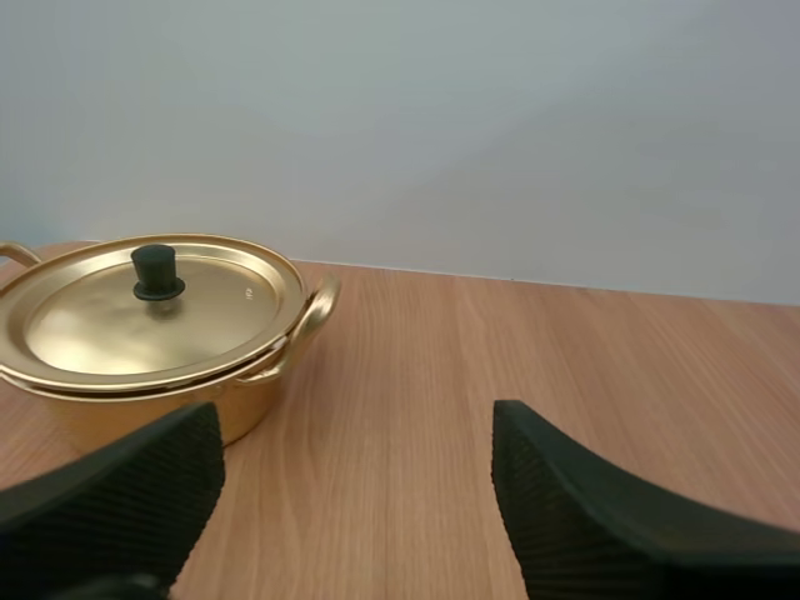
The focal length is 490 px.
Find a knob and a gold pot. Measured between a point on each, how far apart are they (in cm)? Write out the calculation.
Knob: at (159, 281), depth ~ 26.6 cm
Gold pot: at (118, 338), depth ~ 24.2 cm
Gap in the image plane ~ 3.0 cm
Depth gap = 26.6 - 24.2 = 2.4 cm
Total distance = sqrt(gap in the image plane**2 + depth gap**2) = sqrt(3.0**2 + 2.4**2) = 3.8 cm
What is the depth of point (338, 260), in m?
0.49
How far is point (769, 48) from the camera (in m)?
0.40
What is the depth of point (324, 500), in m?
0.26
